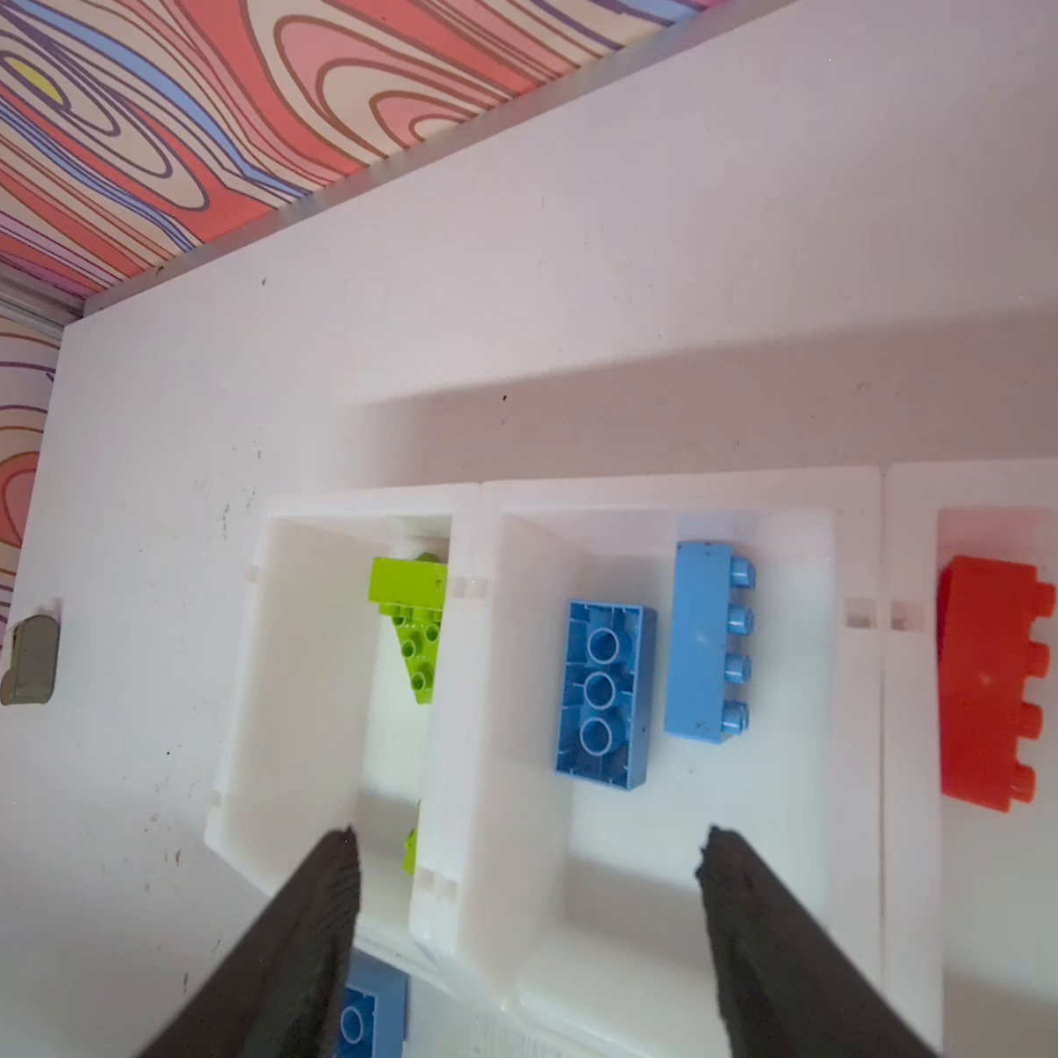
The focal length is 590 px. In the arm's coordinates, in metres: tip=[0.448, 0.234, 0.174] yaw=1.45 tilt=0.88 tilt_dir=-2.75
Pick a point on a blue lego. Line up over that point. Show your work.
Blue lego: pixel (611, 633)
Spot straight below the gripper: (725, 767)
Error right in the image ≈ -0.034 m
Error up in the image ≈ 0.047 m
Image right, in the arm's axes = (cos(yaw), sin(yaw)) = (cos(1.45), sin(1.45)) = (0.121, 0.993)
Image up, in the arm's axes = (-sin(yaw), cos(yaw)) = (-0.993, 0.121)
Move = error right × image right + error up × image up = -0.034 × (0.121, 0.993) + 0.047 × (-0.993, 0.121) = (-0.051, -0.028) m
Target = tip + move = (0.448, 0.234) + (-0.051, -0.028) = (0.397, 0.206) m
Distance to move = √((-0.051)² + (-0.028)²) = 0.058 m
Lined up already (within 0.02 m)? 0.058 ≥ 0.02, so no
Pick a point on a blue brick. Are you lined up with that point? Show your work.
Blue brick: pixel (376, 994)
Spot straight below the gripper: (725, 767)
Error right in the image ≈ -0.153 m
Error up in the image ≈ -0.091 m
Image right, in the arm's axes = (cos(yaw), sin(yaw)) = (cos(1.45), sin(1.45)) = (0.121, 0.993)
Image up, in the arm's axes = (-sin(yaw), cos(yaw)) = (-0.993, 0.121)
Move = error right × image right + error up × image up = -0.153 × (0.121, 0.993) + (-0.091) × (-0.993, 0.121) = (0.072, -0.163) m
Target = tip + move = (0.448, 0.234) + (0.072, -0.163) = (0.520, 0.071) m
Distance to move = √(0.072² + (-0.163)²) = 0.178 m
Lined up (within 0.02 m)? 0.178 ≥ 0.02, so no
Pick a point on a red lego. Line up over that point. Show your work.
Red lego: pixel (993, 597)
Spot straight below the gripper: (725, 767)
Error right in the image ≈ 0.085 m
Error up in the image ≈ 0.049 m
Image right, in the arm's axes = (cos(yaw), sin(yaw)) = (cos(1.45), sin(1.45)) = (0.121, 0.993)
Image up, in the arm's axes = (-sin(yaw), cos(yaw)) = (-0.993, 0.121)
Move = error right × image right + error up × image up = 0.085 × (0.121, 0.993) + 0.049 × (-0.993, 0.121) = (-0.038, 0.090) m
Target = tip + move = (0.448, 0.234) + (-0.038, 0.090) = (0.410, 0.324) m
Distance to move = √((-0.038)² + 0.090²) = 0.098 m
Lined up already (within 0.02 m)? 0.098 ≥ 0.02, so no
